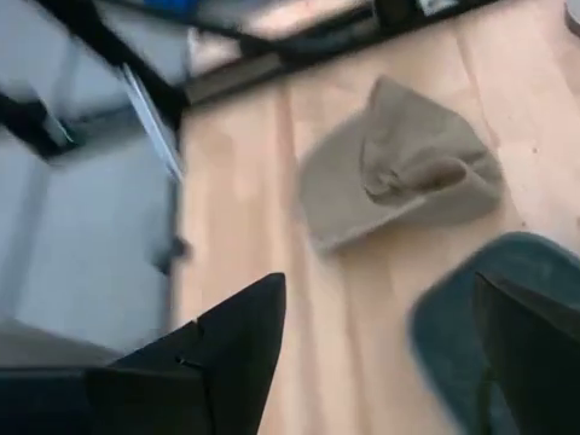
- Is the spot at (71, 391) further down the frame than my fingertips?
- yep
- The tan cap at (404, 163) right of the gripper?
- yep
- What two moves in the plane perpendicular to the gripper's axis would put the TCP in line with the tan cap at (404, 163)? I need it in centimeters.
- right: 5.9 centimeters / down: 3.3 centimeters
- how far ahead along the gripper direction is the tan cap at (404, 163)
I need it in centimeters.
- 31.6 centimeters
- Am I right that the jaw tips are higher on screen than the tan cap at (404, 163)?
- nope
